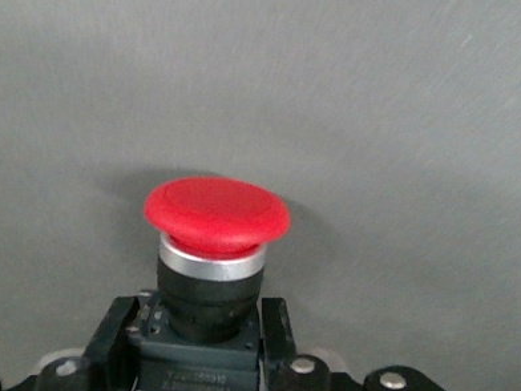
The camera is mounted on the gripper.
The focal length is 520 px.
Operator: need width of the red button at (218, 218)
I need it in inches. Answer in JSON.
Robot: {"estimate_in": 1.6}
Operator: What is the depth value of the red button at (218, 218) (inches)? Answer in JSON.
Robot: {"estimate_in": 5.6}
